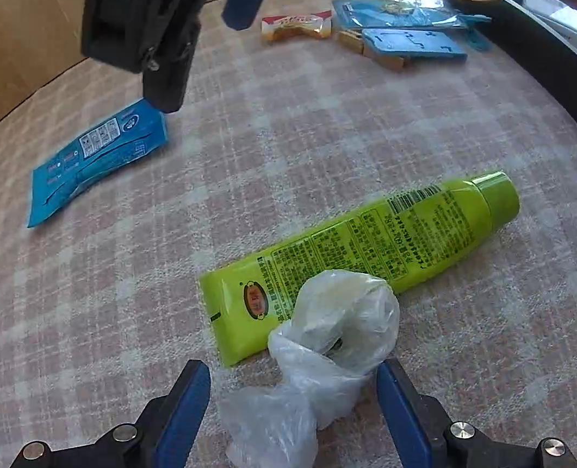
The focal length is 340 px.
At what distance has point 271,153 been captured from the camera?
192 millimetres

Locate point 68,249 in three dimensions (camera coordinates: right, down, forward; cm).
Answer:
(-14.8, 0.6, 18.9)

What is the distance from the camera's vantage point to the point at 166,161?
205 mm

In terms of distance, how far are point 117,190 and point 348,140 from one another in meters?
0.151

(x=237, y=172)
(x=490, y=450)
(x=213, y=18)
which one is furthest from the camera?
(x=213, y=18)

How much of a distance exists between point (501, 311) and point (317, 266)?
92 millimetres

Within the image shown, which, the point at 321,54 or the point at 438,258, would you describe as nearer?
the point at 438,258

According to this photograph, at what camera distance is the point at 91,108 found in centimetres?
25.8

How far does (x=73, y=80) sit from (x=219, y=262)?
323mm

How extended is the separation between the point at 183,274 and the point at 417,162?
14.1 centimetres

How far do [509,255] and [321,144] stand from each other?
0.121 meters

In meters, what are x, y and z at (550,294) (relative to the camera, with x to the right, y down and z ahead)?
(0.134, 0.027, 0.130)

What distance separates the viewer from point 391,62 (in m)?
0.211

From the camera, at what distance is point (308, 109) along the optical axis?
0.669ft

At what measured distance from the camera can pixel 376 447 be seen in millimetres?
112

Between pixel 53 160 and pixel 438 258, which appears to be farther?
pixel 53 160

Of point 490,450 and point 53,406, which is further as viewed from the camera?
point 53,406

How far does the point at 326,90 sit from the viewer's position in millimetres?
210

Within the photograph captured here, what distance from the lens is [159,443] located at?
2.57 inches

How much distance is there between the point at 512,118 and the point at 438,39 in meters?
0.087

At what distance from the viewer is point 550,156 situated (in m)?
0.165

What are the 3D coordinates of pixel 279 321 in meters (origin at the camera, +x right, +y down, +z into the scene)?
(-0.004, 0.035, 0.131)

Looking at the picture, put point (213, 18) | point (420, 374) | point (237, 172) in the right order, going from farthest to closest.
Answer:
1. point (213, 18)
2. point (237, 172)
3. point (420, 374)
